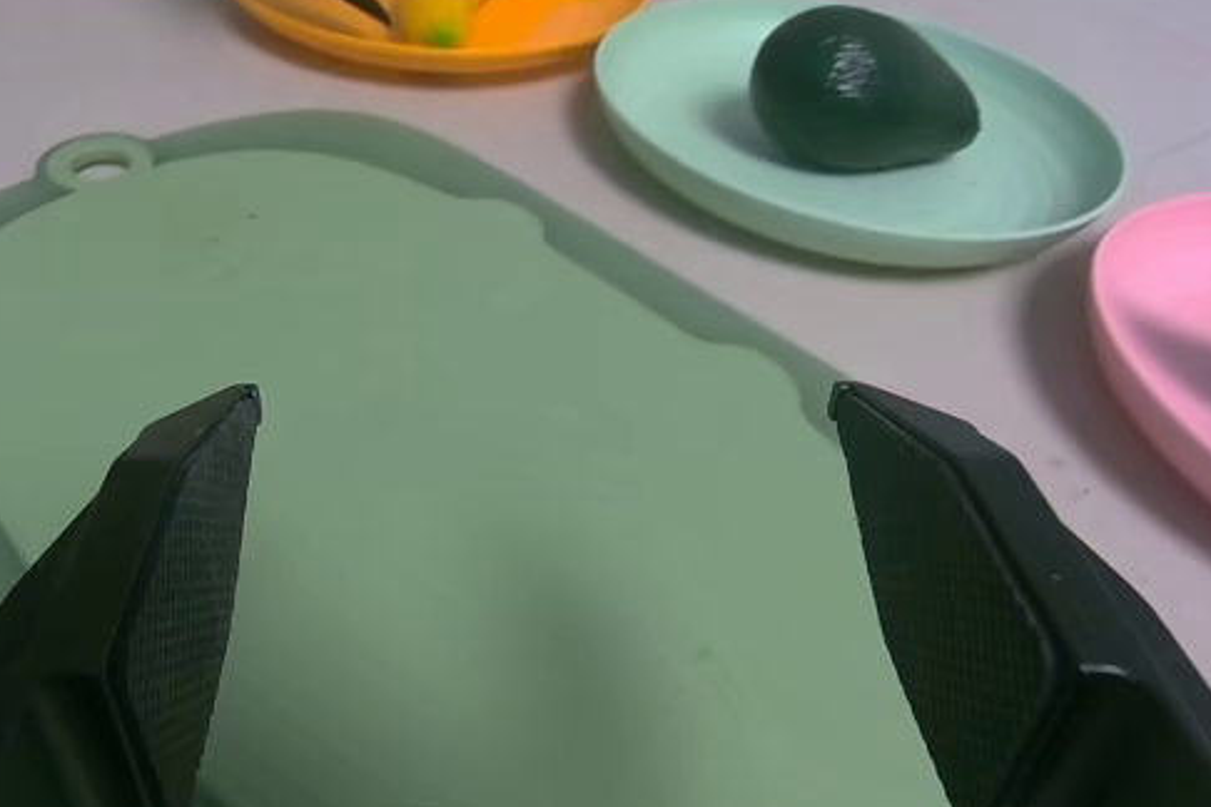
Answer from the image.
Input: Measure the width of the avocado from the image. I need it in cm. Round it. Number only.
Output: 7
